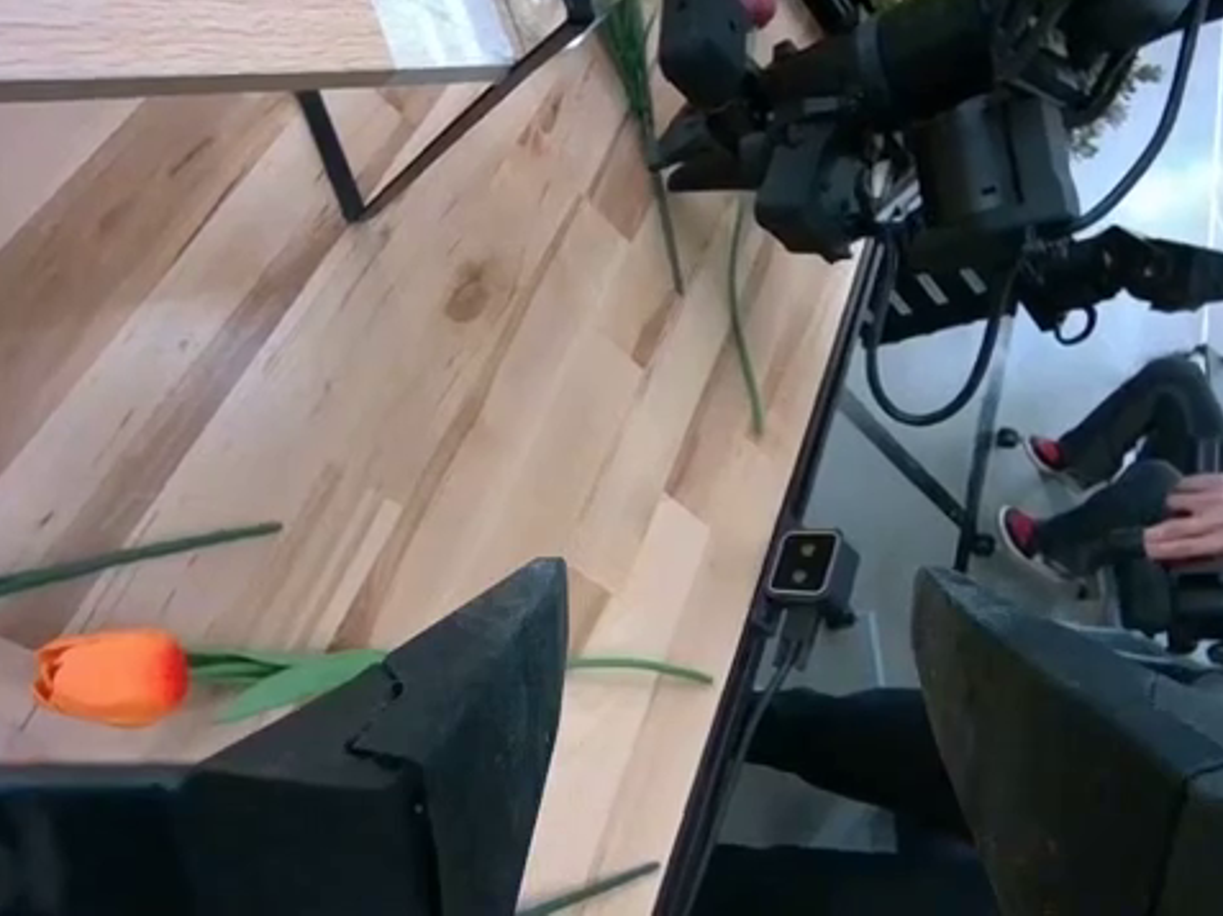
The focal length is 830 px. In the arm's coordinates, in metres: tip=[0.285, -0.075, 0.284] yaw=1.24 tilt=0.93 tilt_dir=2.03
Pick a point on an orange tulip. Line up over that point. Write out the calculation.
Orange tulip: pixel (114, 673)
Spot straight below the gripper: (187, 654)
Offset right in the image ≈ -0.027 m
Offset up in the image ≈ -0.007 m
Image right, in the arm's axes = (cos(yaw), sin(yaw)) = (cos(1.24), sin(1.24)) = (0.325, 0.946)
Image up, in the arm's axes = (-sin(yaw), cos(yaw)) = (-0.946, 0.325)
Move = offset right × image right + offset up × image up = -0.027 × (0.325, 0.946) + (-0.007) × (-0.946, 0.325) = (-0.002, -0.028) m
Goal = tip + move = (0.285, -0.075) + (-0.002, -0.028) = (0.283, -0.103) m
Length of the move = √((-0.002)² + (-0.028)²) = 0.028 m
Lined up already (within 0.02 m)? 0.028 ≥ 0.02, so no
